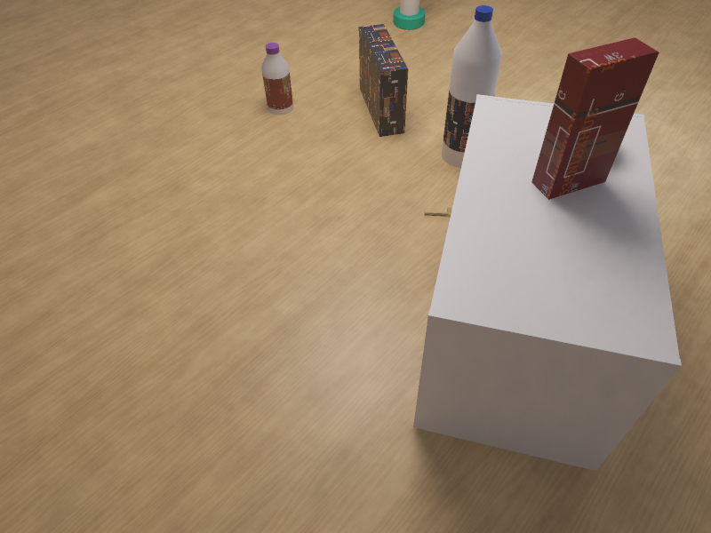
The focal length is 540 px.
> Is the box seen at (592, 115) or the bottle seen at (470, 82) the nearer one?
Comparing the box seen at (592, 115) and the bottle seen at (470, 82), the smaller distance from the camera belongs to the box.
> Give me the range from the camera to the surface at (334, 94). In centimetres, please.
The surface at (334, 94) lies at roughly 134.9 cm from the camera.
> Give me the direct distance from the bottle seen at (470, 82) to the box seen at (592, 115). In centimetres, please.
Taking depth into account, the bottle seen at (470, 82) and the box seen at (592, 115) are 43.9 cm apart.
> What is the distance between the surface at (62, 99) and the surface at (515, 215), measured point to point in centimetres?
The real-world distance between the surface at (62, 99) and the surface at (515, 215) is approximately 121.6 cm.
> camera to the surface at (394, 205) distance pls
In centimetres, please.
The distance between the lens and the surface at (394, 205) is 107.2 cm.
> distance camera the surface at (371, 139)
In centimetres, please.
In camera coordinates, the surface at (371, 139) has a depth of 121.9 cm.
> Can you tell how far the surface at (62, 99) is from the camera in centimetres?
Looking through the camera, the surface at (62, 99) is about 136.1 cm away.
